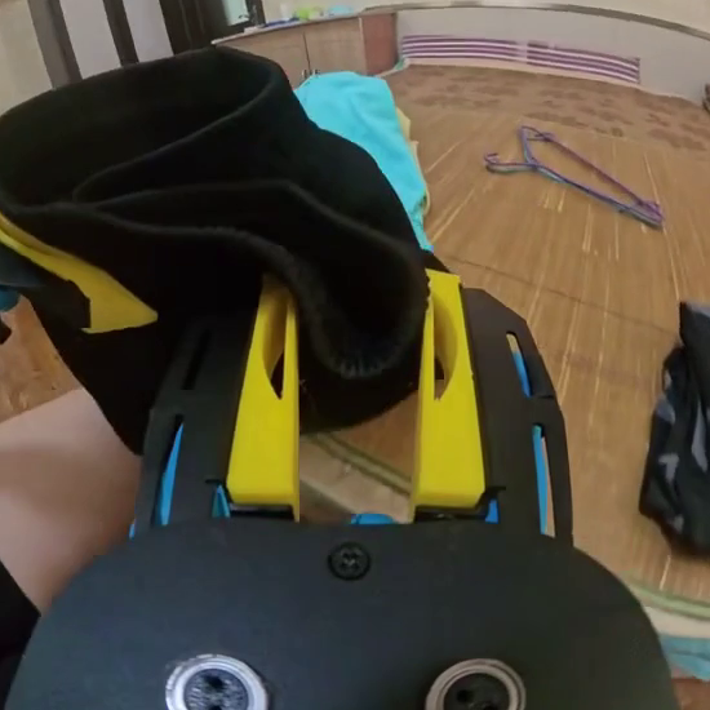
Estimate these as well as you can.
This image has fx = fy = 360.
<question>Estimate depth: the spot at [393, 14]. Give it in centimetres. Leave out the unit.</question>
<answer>149.5</answer>
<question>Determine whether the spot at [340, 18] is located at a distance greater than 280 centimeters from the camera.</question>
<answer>no</answer>
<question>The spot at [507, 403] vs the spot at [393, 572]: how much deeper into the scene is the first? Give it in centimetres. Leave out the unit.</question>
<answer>2.8</answer>
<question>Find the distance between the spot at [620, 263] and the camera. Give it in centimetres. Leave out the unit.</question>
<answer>43.6</answer>
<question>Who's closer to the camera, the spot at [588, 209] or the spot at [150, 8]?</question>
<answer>spot at [588, 209]</answer>
